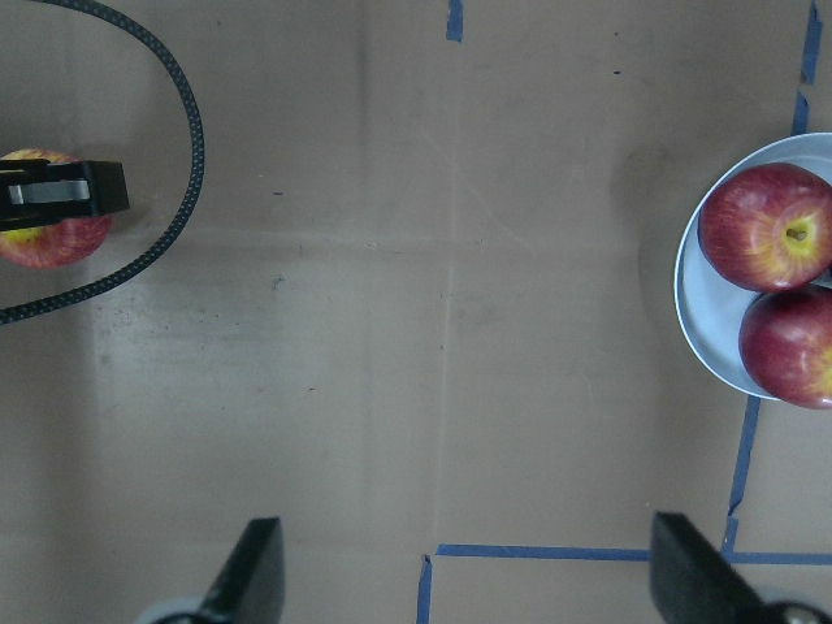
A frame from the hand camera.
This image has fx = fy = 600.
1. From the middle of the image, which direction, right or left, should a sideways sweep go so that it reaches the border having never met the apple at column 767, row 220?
Left
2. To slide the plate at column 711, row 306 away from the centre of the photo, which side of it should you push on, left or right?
Left
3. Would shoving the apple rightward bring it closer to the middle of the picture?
No
